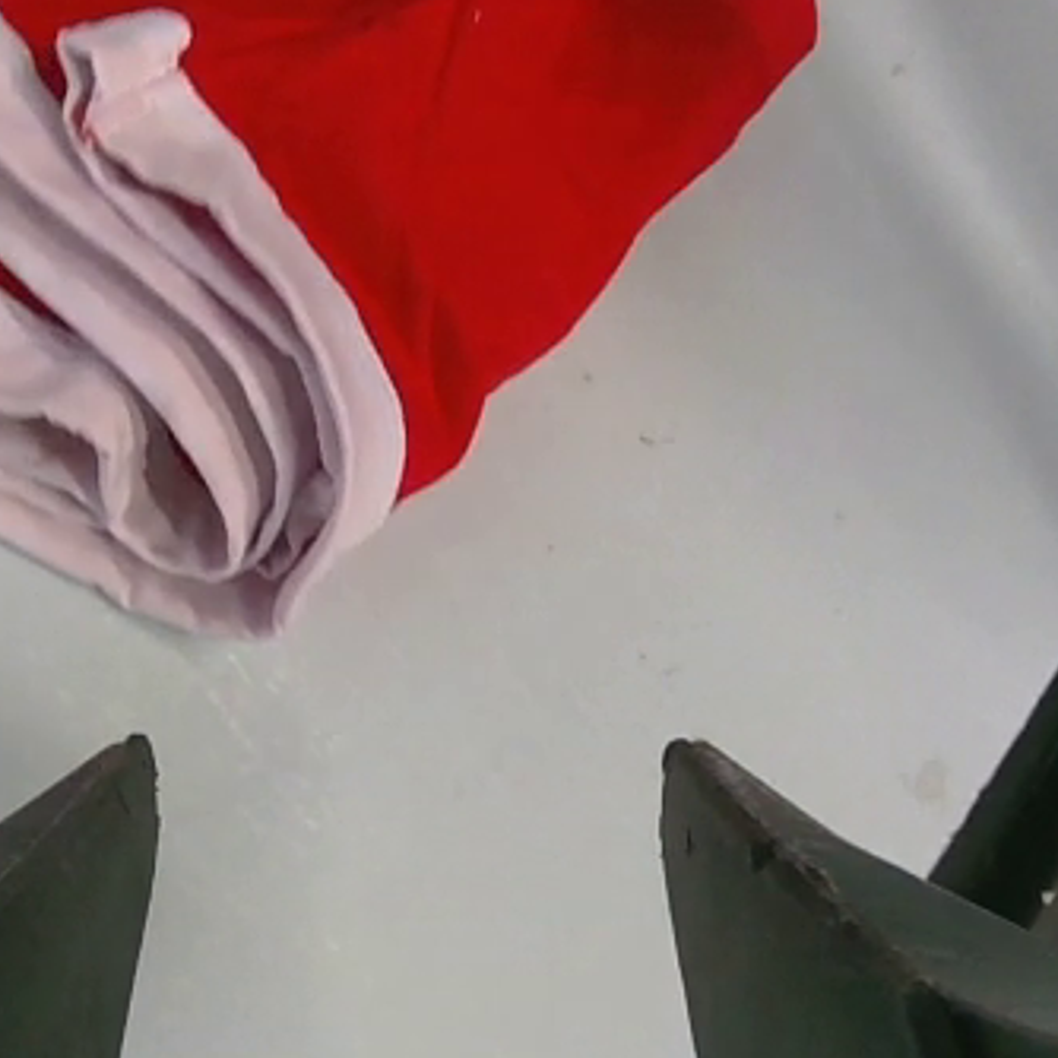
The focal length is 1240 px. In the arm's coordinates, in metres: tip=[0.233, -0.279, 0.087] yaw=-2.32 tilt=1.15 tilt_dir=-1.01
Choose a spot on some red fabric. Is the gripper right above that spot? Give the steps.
Red fabric: at (467, 112)
Spot straight below the gripper: (184, 811)
Offset right in the image ≈ 0.037 m
Offset up in the image ≈ 0.126 m
Image right, in the arm's axes = (cos(yaw), sin(yaw)) = (cos(-2.32), sin(-2.32)) = (-0.681, -0.732)
Image up, in the arm's axes = (-sin(yaw), cos(yaw)) = (0.732, -0.681)
Move = offset right × image right + offset up × image up = 0.037 × (-0.681, -0.732) + 0.126 × (0.732, -0.681) = (0.067, -0.113) m
New position = tip + move = (0.233, -0.279) + (0.067, -0.113) = (0.300, -0.392) m
Distance to move = √(0.067² + (-0.113)²) = 0.131 m
Lined up (within 0.02 m)? 0.131 ≥ 0.02, so no
